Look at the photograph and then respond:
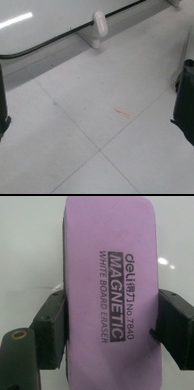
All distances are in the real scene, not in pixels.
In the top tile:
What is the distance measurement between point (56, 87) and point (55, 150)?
5.6 centimetres

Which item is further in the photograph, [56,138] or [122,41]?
[122,41]

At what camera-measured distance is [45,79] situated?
7.72 inches

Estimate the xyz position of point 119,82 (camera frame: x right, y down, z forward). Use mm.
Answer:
(21, -13, 222)

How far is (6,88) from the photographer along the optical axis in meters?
0.179

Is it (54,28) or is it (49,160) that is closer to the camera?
(49,160)

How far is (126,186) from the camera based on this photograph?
0.165 metres

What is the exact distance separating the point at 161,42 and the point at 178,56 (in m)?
0.025

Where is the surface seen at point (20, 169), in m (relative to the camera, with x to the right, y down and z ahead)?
(-0.049, 0.046, 0.147)

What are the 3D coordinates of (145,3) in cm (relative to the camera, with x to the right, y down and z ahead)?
(6.2, -12.2, 32.0)

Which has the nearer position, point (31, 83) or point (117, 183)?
point (117, 183)

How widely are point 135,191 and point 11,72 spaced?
13.0 cm

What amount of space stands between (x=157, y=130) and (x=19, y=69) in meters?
0.126

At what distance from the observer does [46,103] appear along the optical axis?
183 millimetres

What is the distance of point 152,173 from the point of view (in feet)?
0.584

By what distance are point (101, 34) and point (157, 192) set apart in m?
0.139

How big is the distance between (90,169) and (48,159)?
0.097 ft

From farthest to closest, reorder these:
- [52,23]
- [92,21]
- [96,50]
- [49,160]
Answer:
1. [96,50]
2. [92,21]
3. [52,23]
4. [49,160]

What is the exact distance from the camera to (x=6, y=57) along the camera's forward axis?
161mm

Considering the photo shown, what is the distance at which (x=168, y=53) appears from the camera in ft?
0.896

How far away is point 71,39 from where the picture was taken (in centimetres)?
23.6

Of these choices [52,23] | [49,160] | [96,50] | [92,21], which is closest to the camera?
[49,160]

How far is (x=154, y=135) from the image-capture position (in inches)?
7.84
